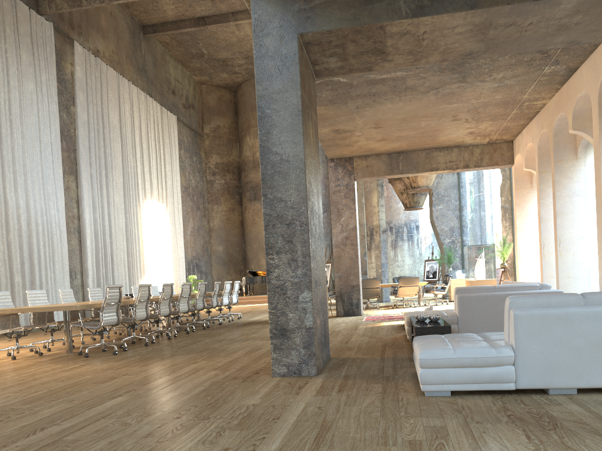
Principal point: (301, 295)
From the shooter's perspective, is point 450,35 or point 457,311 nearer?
point 450,35

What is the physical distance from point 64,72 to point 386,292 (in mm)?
12485

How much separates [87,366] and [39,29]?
39.9 feet

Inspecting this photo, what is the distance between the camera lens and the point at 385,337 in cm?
776

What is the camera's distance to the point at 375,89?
808 cm

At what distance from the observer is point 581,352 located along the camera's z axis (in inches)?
145

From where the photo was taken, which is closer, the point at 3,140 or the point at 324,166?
the point at 3,140

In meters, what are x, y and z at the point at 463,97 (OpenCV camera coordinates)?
(2.73, -3.32, 8.68)

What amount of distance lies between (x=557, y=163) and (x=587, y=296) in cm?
623

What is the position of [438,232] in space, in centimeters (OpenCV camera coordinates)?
(489, -223, 1842)

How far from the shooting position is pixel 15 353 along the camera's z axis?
8.40 m

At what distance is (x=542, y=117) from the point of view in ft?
31.2

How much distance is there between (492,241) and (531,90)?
2008 cm

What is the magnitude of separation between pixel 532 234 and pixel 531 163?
5.73 feet

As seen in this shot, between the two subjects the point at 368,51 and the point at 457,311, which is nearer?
the point at 368,51

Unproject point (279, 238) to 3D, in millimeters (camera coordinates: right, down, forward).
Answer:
(-207, -553, 4992)

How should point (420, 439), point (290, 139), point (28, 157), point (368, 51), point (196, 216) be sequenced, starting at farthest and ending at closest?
point (196, 216) > point (28, 157) > point (368, 51) > point (290, 139) > point (420, 439)

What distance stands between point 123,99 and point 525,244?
1458 centimetres

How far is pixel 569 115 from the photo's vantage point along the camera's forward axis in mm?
8145

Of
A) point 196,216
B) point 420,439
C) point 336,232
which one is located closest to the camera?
point 420,439

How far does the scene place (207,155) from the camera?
27302mm

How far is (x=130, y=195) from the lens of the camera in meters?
18.8

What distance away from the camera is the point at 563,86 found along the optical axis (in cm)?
837
